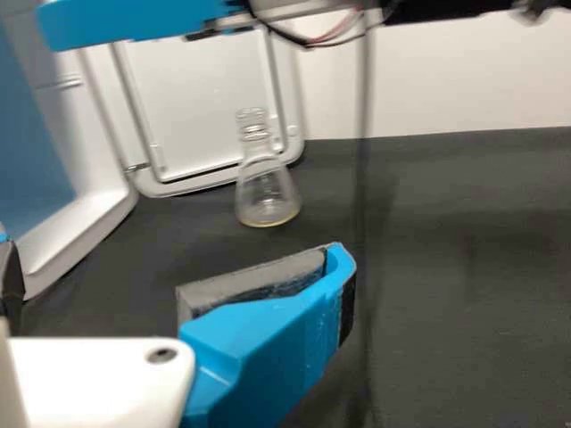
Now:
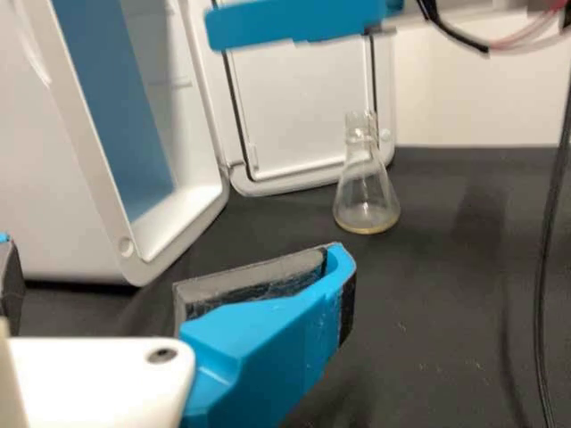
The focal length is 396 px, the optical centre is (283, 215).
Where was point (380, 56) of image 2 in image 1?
[279, 53]
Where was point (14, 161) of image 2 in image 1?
out of view
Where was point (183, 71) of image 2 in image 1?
[71, 69]
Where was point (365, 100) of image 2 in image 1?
[268, 96]
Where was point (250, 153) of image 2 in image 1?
[155, 154]
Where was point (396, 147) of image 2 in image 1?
[306, 141]
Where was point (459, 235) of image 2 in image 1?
[353, 223]
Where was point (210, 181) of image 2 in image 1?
[113, 185]
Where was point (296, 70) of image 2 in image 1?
[195, 68]
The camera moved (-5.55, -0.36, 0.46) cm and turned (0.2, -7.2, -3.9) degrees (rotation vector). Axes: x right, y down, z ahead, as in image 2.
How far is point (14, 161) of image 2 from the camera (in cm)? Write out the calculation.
Match in image 1: out of view, so can't triangulate
Depth by eye ≈ 36.8 cm
